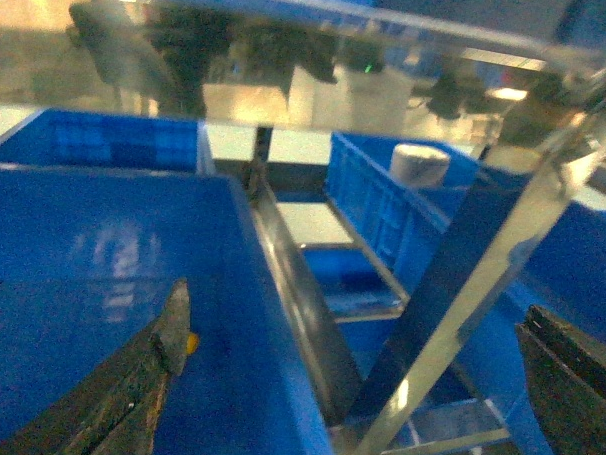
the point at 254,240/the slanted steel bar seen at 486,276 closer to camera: the slanted steel bar seen at 486,276
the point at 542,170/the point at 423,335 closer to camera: the point at 542,170
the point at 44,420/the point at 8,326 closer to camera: the point at 44,420
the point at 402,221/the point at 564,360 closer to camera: the point at 564,360
